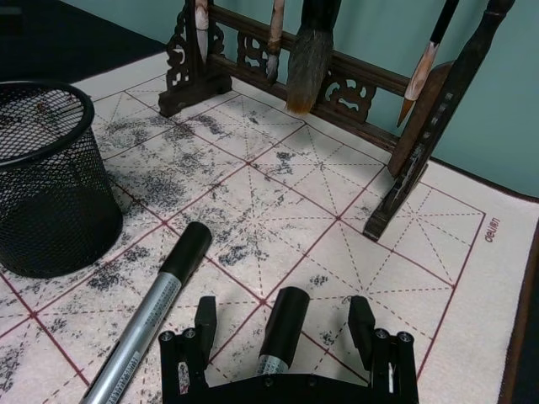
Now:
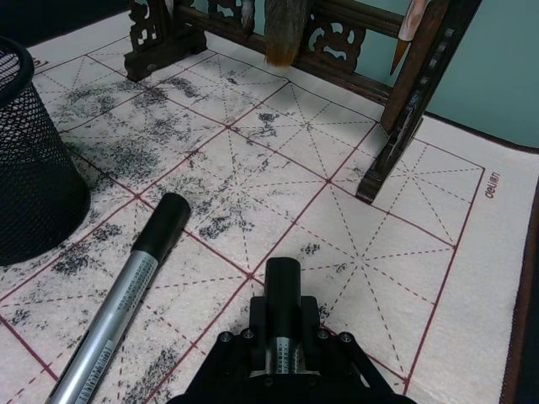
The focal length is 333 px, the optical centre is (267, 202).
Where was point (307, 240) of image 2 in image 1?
[316, 272]
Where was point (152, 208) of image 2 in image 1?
[178, 234]
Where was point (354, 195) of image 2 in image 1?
[362, 233]
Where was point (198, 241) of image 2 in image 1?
[217, 267]
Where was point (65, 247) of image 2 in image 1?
[99, 264]
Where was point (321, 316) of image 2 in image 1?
[326, 343]
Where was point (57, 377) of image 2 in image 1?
[89, 382]
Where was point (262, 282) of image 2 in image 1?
[273, 308]
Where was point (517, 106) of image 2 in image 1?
[517, 157]
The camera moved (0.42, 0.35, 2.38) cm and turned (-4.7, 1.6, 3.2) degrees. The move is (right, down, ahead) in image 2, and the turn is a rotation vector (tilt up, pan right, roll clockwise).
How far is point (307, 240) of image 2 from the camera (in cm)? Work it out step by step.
Match in image 1: (316, 272)
Lens distortion: small
With the camera's turn undone = (316, 272) rotated by (4.7, -1.6, -3.2) degrees = (309, 241)
Parallax in x = 309 - 307 = 2 px, too small to triangulate
Depth ≈ 21.5 cm
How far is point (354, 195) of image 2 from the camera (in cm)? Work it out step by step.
Match in image 1: (362, 233)
Lens distortion: small
With the camera's turn undone = (362, 233) rotated by (4.7, -1.6, -3.2) degrees = (353, 200)
Parallax in y = 200 - 195 = 5 px, too small to triangulate
Depth ≈ 24.3 cm
